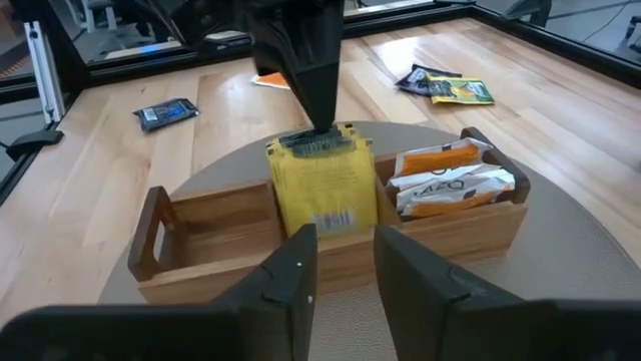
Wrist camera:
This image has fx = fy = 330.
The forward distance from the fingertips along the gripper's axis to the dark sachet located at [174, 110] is 352 mm.
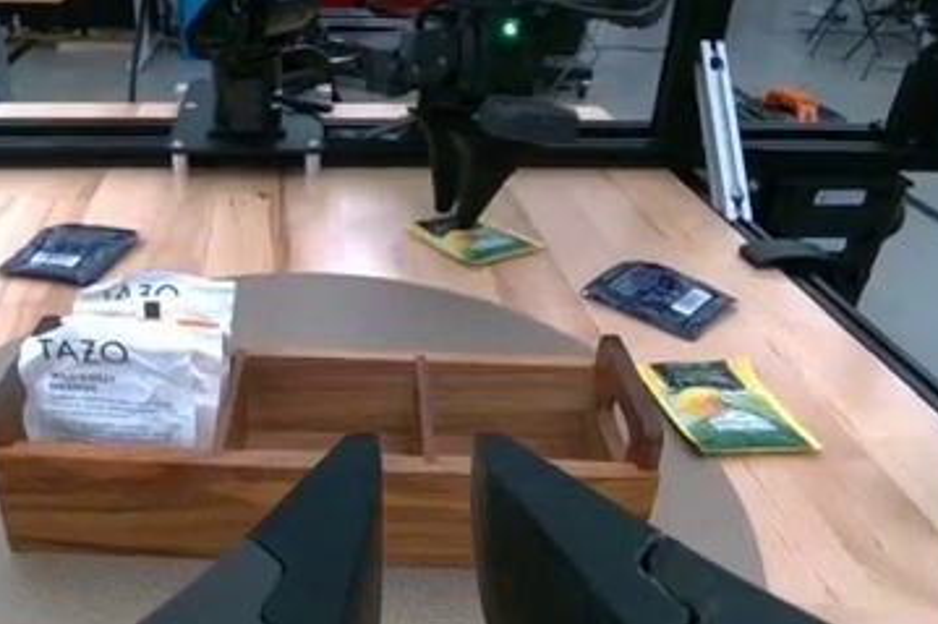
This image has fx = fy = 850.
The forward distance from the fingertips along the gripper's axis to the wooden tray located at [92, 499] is 173 mm.
